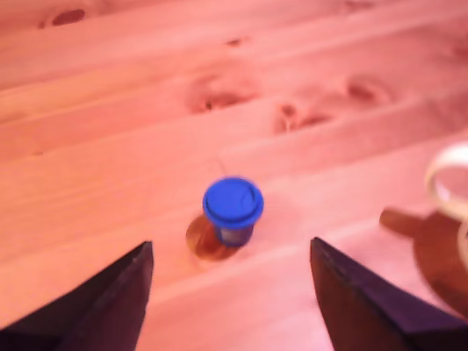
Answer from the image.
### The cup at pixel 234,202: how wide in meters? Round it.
around 0.03 m

